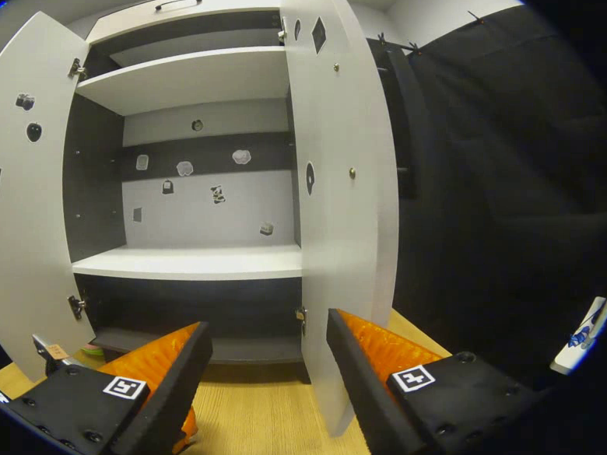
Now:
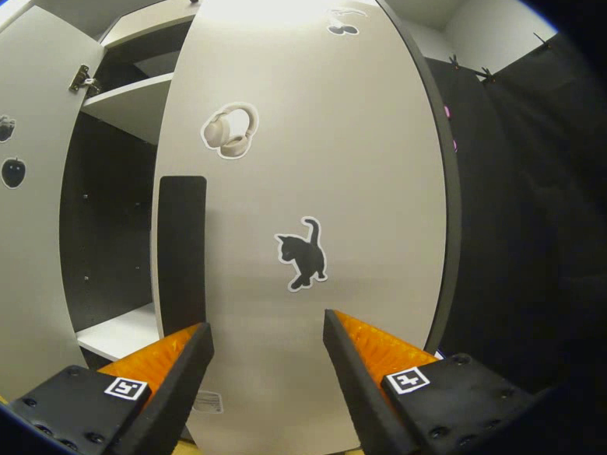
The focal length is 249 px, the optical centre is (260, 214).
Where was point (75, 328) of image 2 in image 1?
[71, 258]
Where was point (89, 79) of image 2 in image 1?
[81, 68]
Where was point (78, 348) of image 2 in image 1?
[73, 275]
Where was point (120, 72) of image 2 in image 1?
[98, 62]
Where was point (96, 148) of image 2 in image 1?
[85, 117]
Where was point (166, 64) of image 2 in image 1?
[132, 54]
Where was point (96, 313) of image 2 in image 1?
[86, 246]
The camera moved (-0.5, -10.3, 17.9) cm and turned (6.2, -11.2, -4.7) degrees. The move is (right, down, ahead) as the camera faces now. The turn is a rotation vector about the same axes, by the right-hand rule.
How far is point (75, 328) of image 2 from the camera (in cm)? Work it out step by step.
In image 1: (71, 258)
Lens distortion: too large to triangulate
Estimated depth ≈ 31.2 cm
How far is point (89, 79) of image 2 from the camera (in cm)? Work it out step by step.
In image 1: (81, 68)
Lens distortion: too large to triangulate
Estimated depth ≈ 29.9 cm
